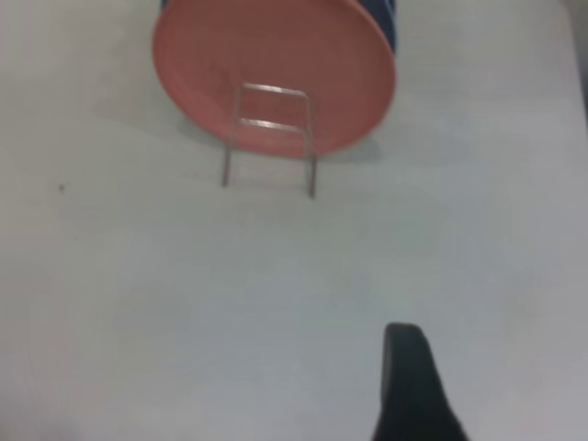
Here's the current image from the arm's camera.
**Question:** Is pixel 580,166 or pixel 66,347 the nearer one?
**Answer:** pixel 66,347

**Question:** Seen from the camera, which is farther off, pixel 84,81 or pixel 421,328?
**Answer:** pixel 84,81

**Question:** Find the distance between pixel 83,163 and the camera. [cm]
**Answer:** 53.5

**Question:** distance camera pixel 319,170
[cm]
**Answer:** 54.8

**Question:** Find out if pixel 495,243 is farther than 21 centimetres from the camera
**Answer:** Yes.

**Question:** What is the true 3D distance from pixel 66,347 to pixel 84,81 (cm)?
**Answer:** 27.4

